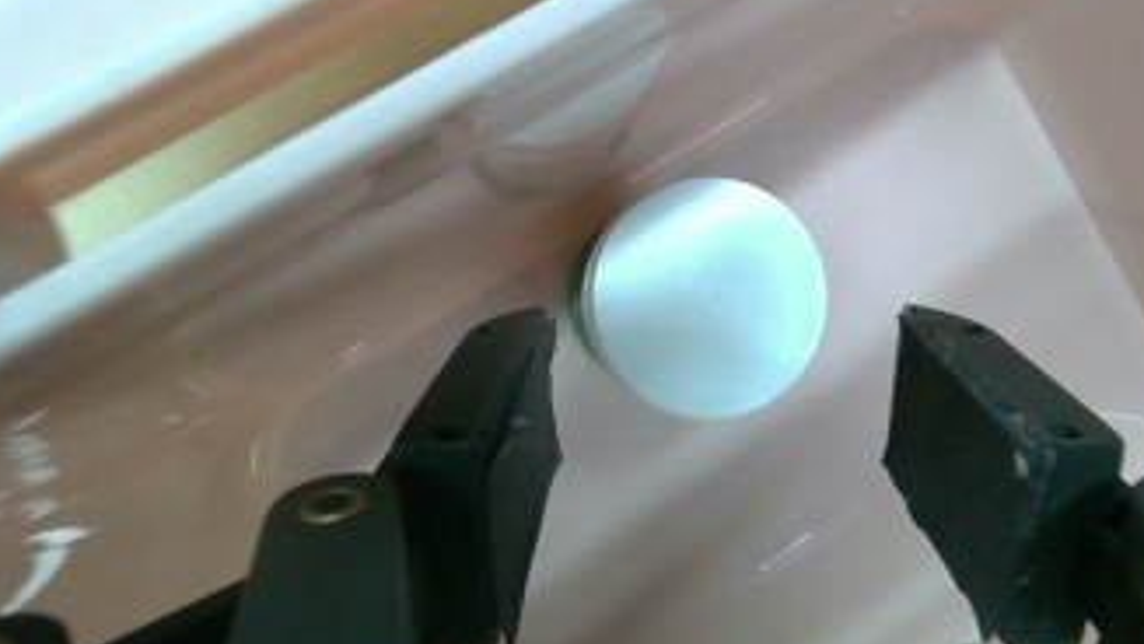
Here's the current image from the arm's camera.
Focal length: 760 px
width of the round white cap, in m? 0.040 meters
